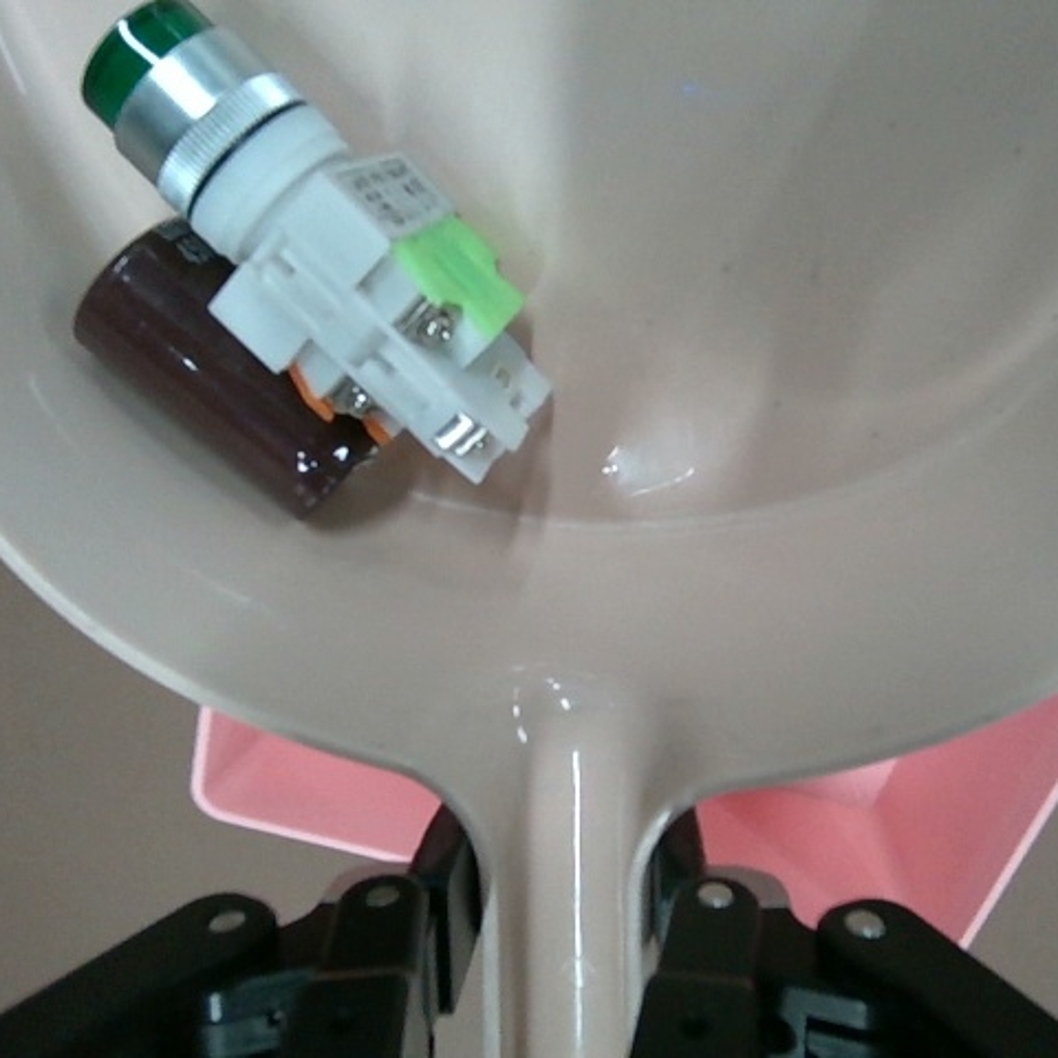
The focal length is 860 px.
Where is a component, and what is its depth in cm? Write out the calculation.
Pixel: (362, 292)
Endpoints: (226, 325), (396, 155)
Size in pixels = √((396 − 226)² + (325 − 155)²) = 240 px
True size ≈ 4.1 cm
Depth = focal length × true size ÷ size in pixels = 860 × 4.1 ÷ 240 = 14.7 cm
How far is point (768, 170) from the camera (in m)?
0.149
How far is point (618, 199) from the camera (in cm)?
15.3
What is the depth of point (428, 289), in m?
0.140
